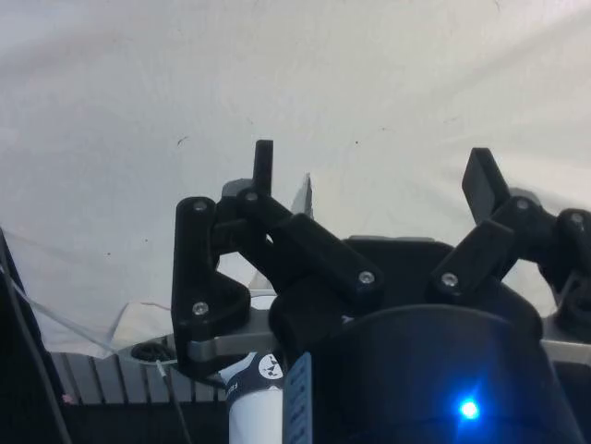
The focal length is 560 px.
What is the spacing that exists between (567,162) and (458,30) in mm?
244

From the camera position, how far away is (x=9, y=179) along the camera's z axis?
0.66 meters

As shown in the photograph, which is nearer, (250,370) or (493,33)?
(493,33)

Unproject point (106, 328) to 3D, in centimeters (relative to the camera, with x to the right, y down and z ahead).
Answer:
(-29.3, 14.9, 86.8)

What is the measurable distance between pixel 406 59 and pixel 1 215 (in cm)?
51.7

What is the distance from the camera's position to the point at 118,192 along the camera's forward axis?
2.255ft

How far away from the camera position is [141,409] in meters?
1.05

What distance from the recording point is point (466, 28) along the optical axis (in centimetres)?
57.0

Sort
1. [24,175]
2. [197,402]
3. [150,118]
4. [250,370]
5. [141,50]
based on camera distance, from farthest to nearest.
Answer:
[197,402]
[250,370]
[24,175]
[150,118]
[141,50]

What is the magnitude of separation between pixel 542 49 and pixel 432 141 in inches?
5.81

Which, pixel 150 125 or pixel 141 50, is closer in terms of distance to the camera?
pixel 141 50

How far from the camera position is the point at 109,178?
0.67 m

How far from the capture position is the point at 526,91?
0.63 meters

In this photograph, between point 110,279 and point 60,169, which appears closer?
point 60,169

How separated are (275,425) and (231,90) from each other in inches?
15.98

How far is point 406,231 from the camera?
76.8 cm

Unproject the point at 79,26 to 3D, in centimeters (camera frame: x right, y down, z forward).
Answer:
(-20.7, -19.6, 54.0)

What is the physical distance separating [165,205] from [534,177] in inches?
18.35

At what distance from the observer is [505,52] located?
1.940 ft

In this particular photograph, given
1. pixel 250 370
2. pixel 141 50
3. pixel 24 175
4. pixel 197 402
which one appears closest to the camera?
pixel 141 50

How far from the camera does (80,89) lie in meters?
0.59

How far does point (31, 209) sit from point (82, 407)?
19.53 inches

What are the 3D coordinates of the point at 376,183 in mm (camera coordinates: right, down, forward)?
(99, -61, 705)
